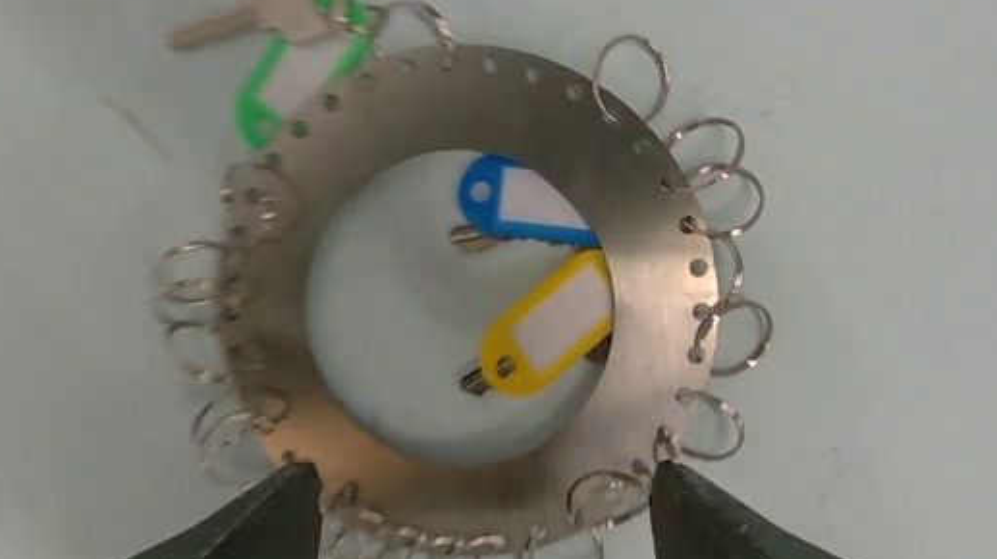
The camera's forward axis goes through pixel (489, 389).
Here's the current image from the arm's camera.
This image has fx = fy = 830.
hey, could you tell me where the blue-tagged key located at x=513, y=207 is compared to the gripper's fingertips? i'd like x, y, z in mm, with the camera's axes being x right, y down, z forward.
7, -67, 78

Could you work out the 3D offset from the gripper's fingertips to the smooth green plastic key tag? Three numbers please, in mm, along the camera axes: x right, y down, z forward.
-53, -106, 81

